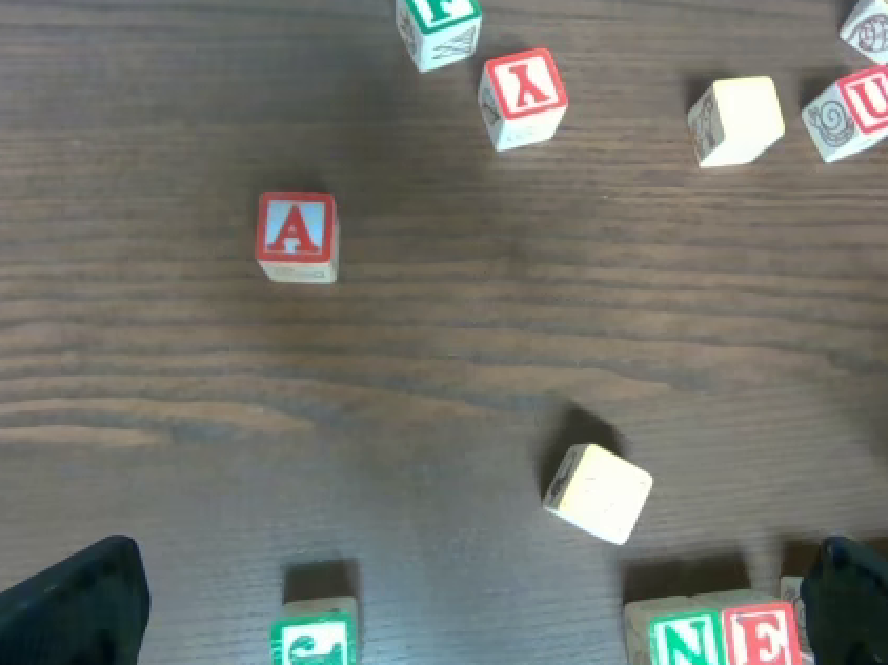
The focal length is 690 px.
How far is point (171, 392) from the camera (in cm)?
28.8
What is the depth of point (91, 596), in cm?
8.3
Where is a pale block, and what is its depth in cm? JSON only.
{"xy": [739, 112], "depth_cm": 30.8}
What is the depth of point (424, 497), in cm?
29.1
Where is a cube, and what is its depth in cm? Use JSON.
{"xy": [438, 15], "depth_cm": 30.1}
